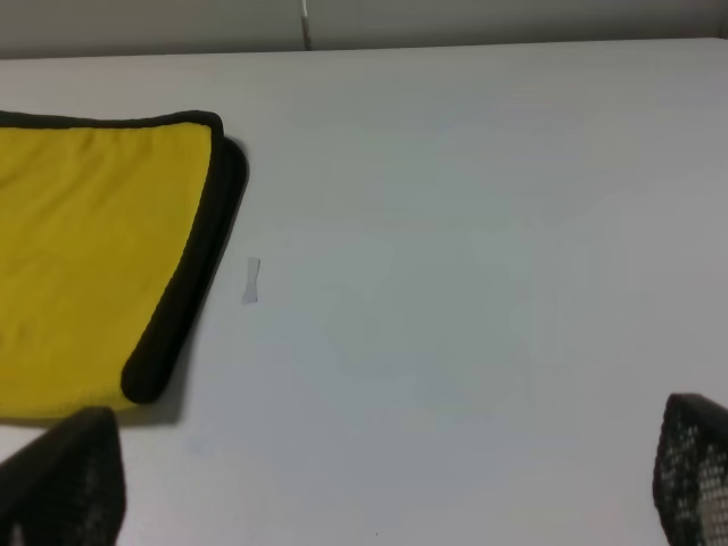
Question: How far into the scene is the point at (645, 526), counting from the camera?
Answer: 32.6 centimetres

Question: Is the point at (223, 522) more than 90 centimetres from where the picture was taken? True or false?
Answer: false

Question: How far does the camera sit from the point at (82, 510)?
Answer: 10.4 centimetres

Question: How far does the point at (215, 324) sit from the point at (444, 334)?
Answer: 14.0 centimetres

